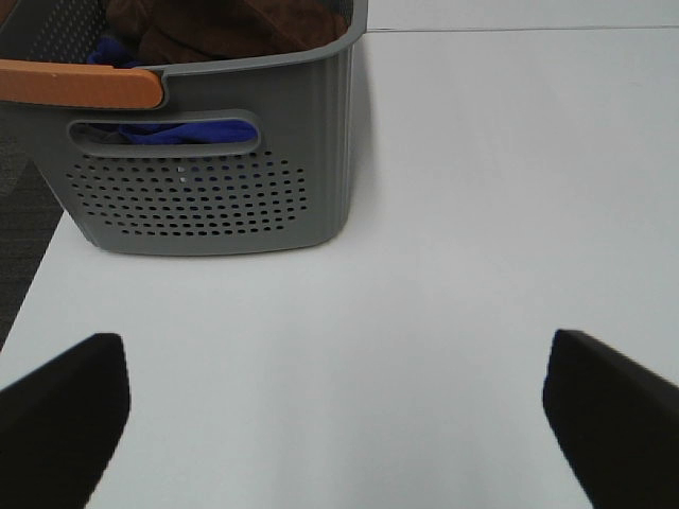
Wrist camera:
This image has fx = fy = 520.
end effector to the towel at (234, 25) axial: 16.1 inches
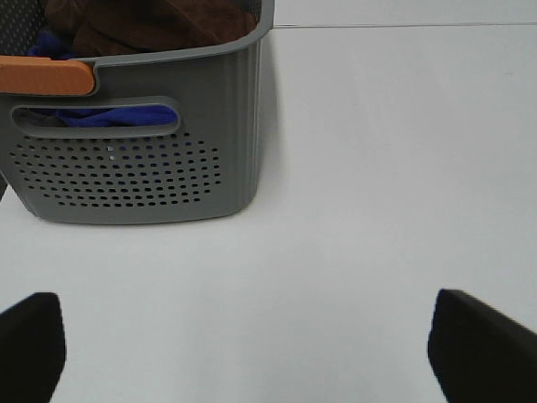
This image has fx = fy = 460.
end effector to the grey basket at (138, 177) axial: 10.7 inches
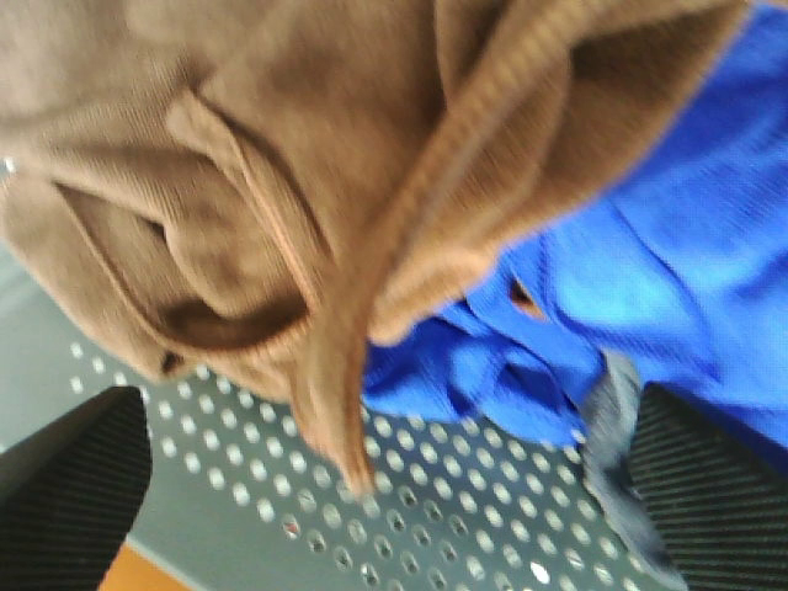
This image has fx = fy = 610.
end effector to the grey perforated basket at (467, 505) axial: 3.2 inches
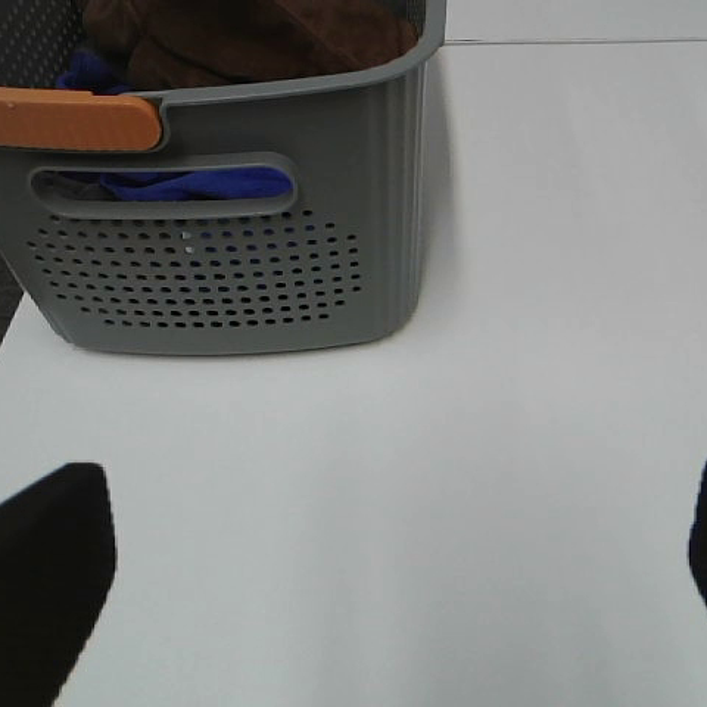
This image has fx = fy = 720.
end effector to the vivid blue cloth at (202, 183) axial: 10.5 inches
